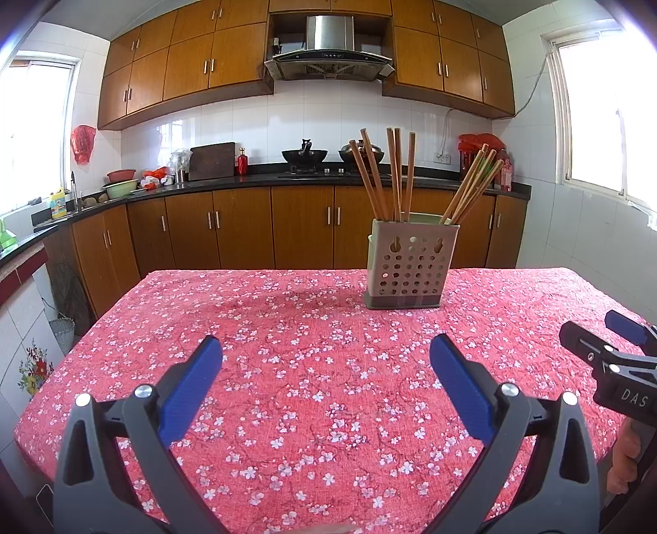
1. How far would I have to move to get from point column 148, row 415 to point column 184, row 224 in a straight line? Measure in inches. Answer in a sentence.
A string stretched from point column 148, row 415 to point column 184, row 224 would measure 66.7 in.
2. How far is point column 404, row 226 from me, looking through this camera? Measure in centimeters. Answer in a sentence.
In camera coordinates, point column 404, row 226 has a depth of 33.1 cm.
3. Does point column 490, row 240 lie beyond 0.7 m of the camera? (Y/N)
Y
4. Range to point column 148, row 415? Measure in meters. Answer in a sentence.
Along the camera's viewing axis, point column 148, row 415 is 0.052 m out.
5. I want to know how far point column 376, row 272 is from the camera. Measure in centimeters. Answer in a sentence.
Measured from the camera, point column 376, row 272 is 36.4 cm away.
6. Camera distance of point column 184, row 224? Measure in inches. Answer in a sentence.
Seen from the camera, point column 184, row 224 lies at a depth of 57.4 in.
